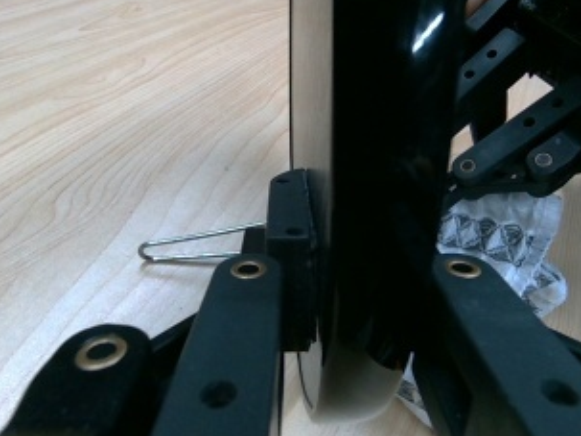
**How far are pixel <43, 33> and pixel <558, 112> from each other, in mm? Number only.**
345

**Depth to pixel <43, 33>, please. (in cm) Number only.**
31.5

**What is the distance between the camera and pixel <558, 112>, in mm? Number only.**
129

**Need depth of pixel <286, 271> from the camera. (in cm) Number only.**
8.3

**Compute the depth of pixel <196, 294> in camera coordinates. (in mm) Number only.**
193

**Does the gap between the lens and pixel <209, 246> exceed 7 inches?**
Yep

